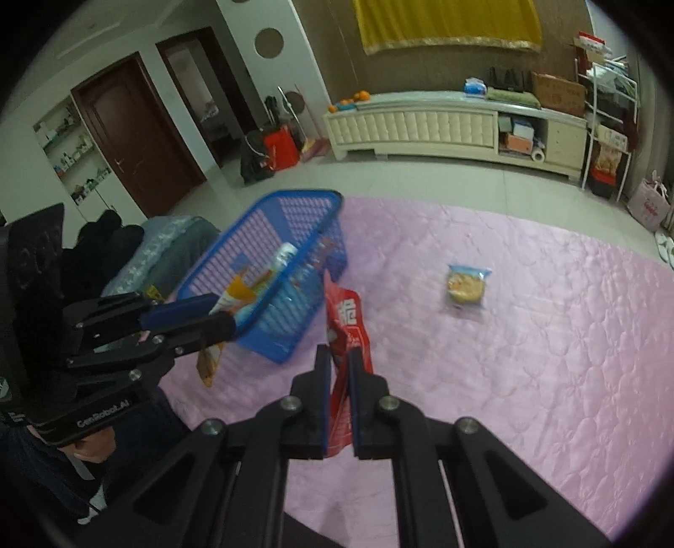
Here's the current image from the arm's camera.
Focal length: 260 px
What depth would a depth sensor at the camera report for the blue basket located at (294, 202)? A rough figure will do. 41 centimeters.
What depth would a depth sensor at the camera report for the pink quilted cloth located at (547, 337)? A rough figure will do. 25 centimeters.
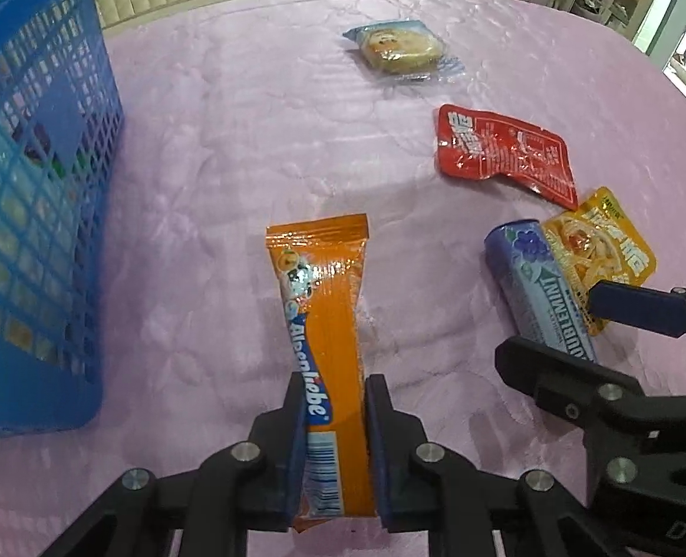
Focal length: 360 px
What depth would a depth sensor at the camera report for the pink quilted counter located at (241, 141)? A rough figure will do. 19 centimeters.
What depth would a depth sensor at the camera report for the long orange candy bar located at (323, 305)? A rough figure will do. 11 centimeters.
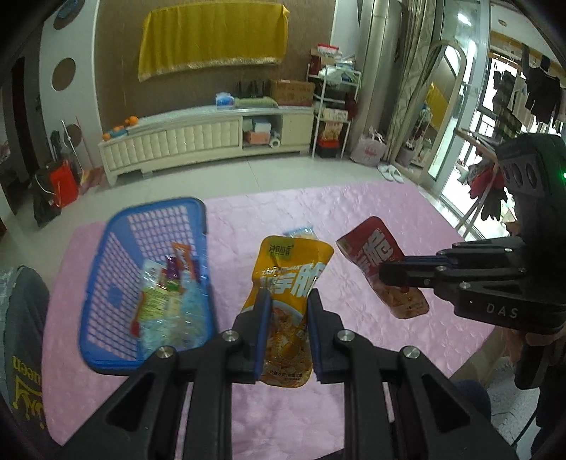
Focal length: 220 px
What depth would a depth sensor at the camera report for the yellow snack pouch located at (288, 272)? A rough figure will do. 13 centimeters.
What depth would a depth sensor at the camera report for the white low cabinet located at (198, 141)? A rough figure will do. 136 centimeters.
